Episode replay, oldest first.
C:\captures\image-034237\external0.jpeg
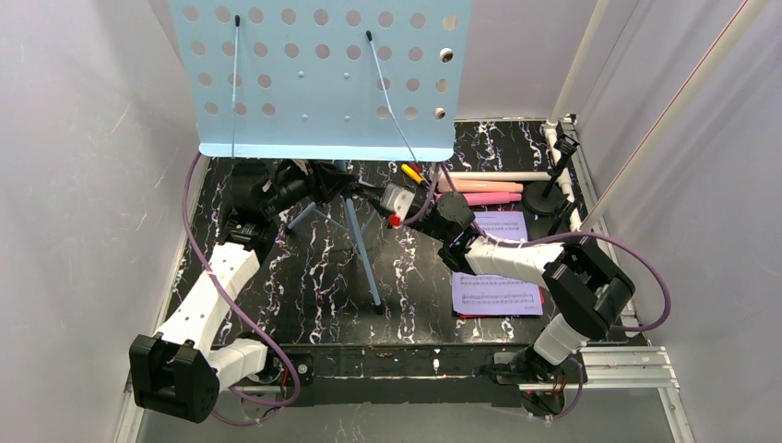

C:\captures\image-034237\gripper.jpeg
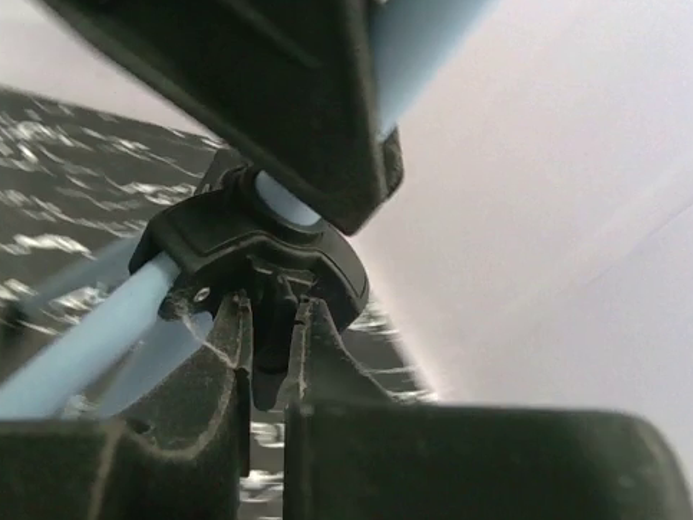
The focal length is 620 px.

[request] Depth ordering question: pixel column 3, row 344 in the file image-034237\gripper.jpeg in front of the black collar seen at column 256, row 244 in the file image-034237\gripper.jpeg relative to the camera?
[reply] Nope.
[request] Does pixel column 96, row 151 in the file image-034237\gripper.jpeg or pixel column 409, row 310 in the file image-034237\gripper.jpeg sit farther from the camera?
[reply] Pixel column 409, row 310 in the file image-034237\gripper.jpeg.
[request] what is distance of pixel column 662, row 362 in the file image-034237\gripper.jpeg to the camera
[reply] 0.543 metres.
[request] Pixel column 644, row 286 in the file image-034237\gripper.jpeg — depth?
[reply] 0.557 metres.
